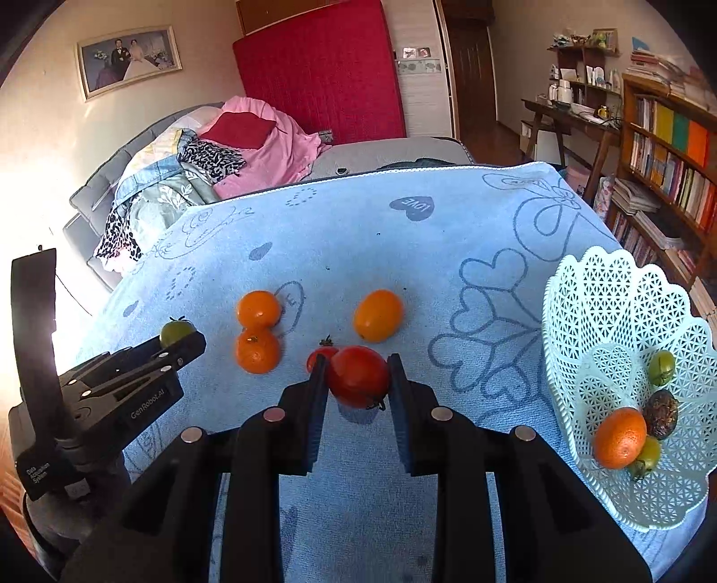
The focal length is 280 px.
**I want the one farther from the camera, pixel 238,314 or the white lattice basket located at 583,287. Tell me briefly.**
The more distant is pixel 238,314.

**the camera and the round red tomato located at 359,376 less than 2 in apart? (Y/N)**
N.

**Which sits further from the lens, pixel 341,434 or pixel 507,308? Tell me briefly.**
Pixel 507,308 sits farther back.

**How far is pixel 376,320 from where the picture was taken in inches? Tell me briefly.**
8 in, roughly.

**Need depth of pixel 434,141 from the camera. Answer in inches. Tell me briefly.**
Around 69 in.

